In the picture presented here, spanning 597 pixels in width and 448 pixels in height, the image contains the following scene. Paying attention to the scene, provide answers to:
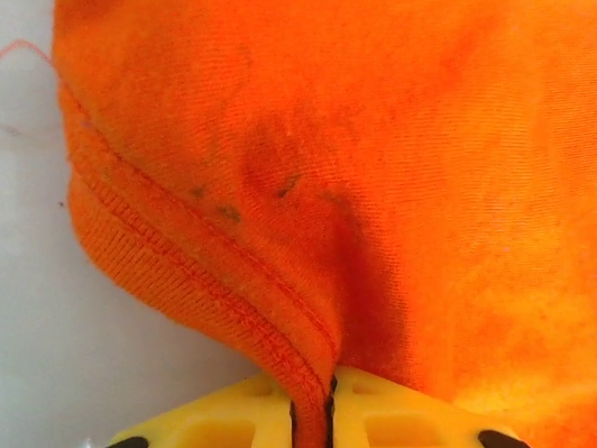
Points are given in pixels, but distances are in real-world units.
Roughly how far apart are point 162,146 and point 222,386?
5.4 centimetres

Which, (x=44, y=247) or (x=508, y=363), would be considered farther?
(x=508, y=363)

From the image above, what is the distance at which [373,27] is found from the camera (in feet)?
0.291

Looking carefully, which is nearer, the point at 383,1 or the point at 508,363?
the point at 383,1

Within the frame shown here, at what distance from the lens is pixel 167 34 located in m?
0.071

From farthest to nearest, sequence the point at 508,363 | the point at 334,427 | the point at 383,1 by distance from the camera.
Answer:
the point at 508,363 → the point at 383,1 → the point at 334,427

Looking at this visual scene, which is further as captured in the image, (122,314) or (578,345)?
(578,345)

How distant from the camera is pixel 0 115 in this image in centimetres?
7.0

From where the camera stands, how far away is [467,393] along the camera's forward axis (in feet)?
0.349

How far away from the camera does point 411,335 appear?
0.094 meters

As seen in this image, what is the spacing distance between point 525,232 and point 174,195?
3.29 inches

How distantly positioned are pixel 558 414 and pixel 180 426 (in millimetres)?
107

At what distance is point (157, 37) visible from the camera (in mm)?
71

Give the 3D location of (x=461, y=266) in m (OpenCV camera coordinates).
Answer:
(0.038, 0.010, 0.103)

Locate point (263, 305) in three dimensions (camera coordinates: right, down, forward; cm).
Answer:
(-0.6, 1.4, 7.5)

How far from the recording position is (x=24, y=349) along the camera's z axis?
7.9cm

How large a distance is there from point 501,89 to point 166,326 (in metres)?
0.089

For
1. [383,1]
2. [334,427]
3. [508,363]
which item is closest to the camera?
[334,427]

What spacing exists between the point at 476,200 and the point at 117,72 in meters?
0.078

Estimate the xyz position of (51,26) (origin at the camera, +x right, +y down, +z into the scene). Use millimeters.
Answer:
(-40, -32, 71)

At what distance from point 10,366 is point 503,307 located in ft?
0.349

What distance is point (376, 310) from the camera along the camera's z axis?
0.304 feet

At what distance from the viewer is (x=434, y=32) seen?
9.4 cm
